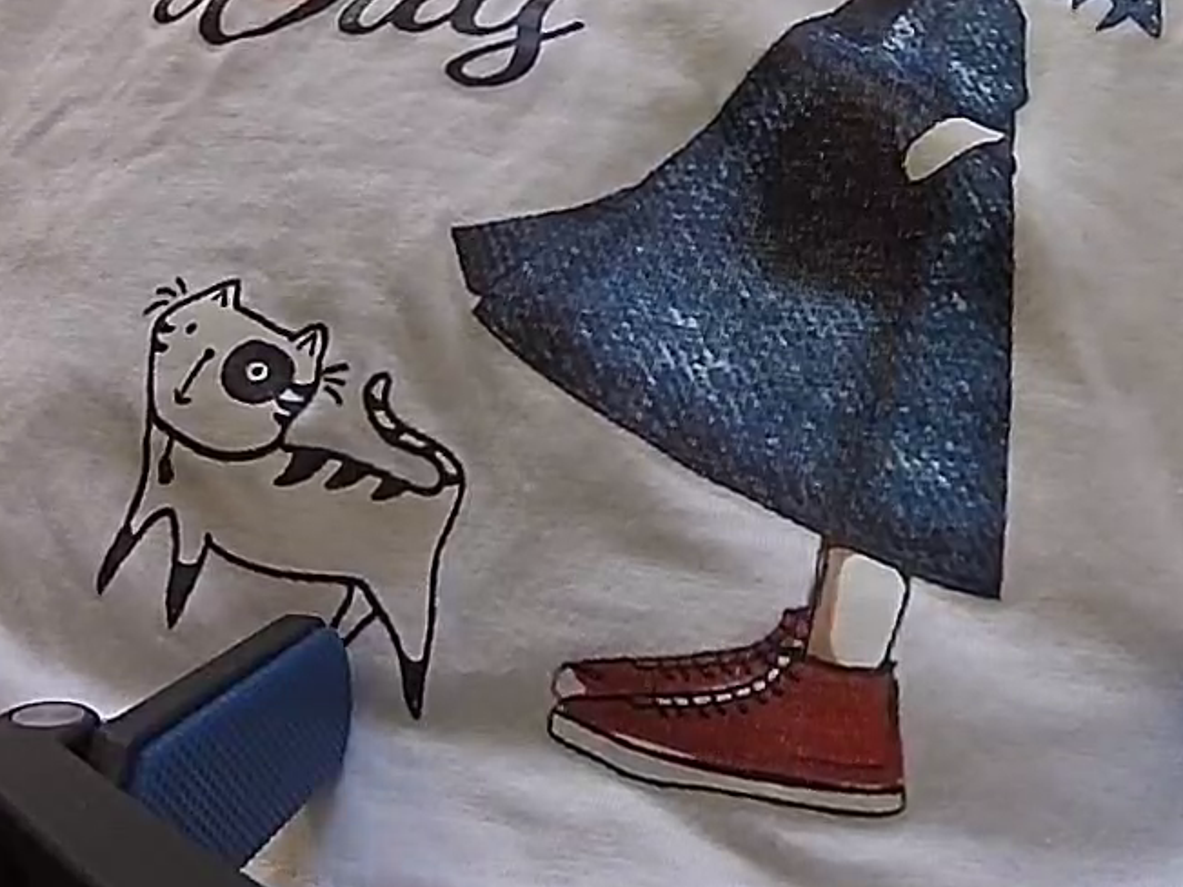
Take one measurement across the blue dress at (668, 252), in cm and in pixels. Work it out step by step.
Real span ≈ 6.9 cm
Endpoints: (456, 242), (1012, 270)
Apparent span = √((1012 − 456)² + (270 − 242)²) = 557 px
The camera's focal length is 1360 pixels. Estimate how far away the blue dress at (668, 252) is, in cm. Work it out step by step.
Depth = focal length × real span ÷ apparent span = 1360 × 6.9 ÷ 557 = 16.8 cm
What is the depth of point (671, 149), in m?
0.17
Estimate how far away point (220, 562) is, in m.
0.15
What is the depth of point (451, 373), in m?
0.16
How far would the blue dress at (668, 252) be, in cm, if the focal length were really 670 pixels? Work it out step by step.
Depth = focal length × real span ÷ apparent span = 670 × 6.9 ÷ 557 = 8.3 cm
